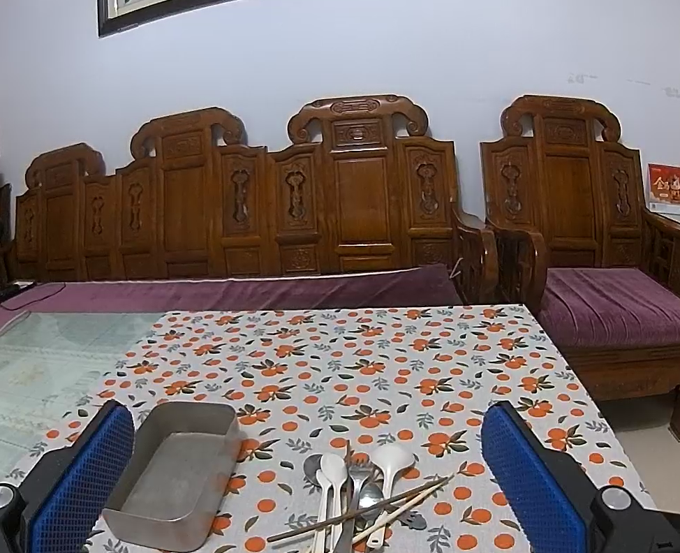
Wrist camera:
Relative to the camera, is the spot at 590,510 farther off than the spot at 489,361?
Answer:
no
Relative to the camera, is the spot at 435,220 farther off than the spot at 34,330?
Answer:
yes
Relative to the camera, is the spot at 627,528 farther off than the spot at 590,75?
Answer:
no
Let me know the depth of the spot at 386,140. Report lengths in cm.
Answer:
~153.7 cm
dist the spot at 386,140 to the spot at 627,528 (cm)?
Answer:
~158.3 cm
